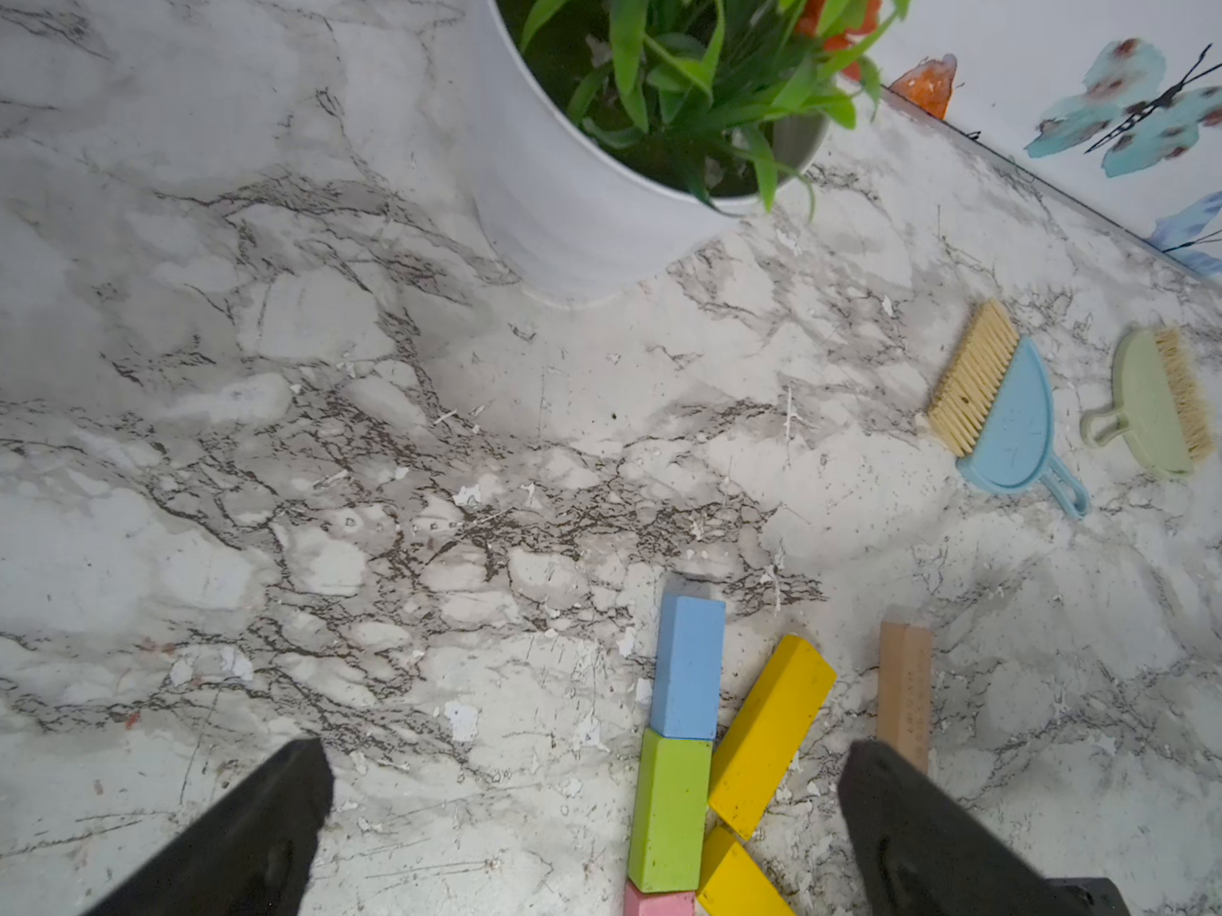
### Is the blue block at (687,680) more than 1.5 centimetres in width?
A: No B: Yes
B

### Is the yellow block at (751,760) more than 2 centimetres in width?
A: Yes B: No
A

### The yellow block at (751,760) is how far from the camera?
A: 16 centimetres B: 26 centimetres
B

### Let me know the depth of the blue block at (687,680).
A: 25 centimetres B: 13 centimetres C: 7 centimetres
A

